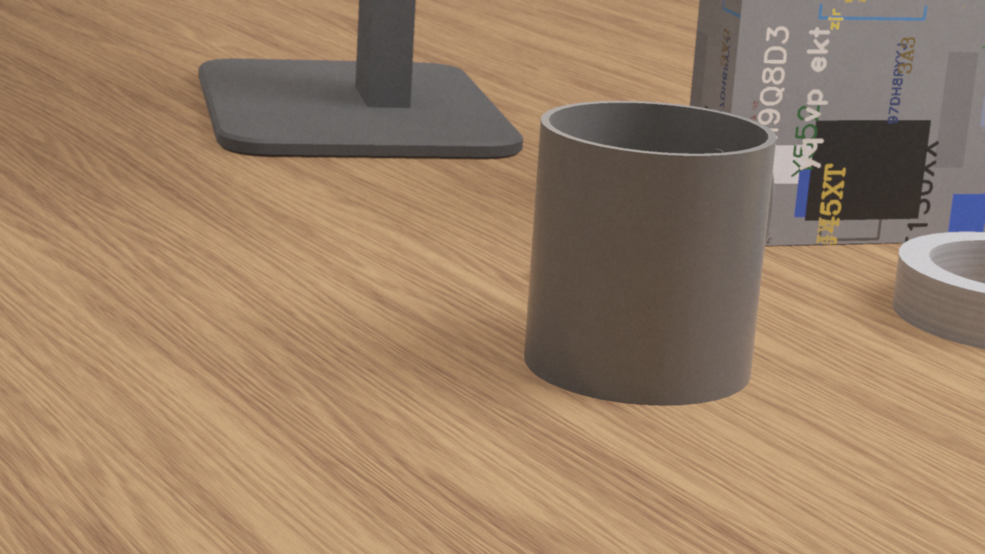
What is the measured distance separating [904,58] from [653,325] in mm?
280

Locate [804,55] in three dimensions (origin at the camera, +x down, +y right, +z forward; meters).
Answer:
(-0.103, 0.146, 0.913)

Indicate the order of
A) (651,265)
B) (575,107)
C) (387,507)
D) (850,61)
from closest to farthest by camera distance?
1. (387,507)
2. (651,265)
3. (575,107)
4. (850,61)

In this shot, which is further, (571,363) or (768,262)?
(768,262)

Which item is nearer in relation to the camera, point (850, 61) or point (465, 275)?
point (465, 275)

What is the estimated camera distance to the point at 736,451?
2.251 ft

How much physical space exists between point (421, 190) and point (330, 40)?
1.320 feet

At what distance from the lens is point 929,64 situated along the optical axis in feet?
3.06

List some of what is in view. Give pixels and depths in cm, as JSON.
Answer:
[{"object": "mug", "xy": [648, 251], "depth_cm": 70.6}]

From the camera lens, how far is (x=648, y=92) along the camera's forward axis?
126.9 centimetres

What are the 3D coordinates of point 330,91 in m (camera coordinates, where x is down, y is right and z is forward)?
(-0.111, -0.097, 1.166)

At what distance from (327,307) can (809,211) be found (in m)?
0.26

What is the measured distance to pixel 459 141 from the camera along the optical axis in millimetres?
1064

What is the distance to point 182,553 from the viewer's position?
0.58 meters

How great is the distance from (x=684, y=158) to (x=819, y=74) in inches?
9.57

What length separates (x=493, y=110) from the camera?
114.4cm

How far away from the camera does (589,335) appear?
72.2 centimetres

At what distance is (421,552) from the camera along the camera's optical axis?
592mm
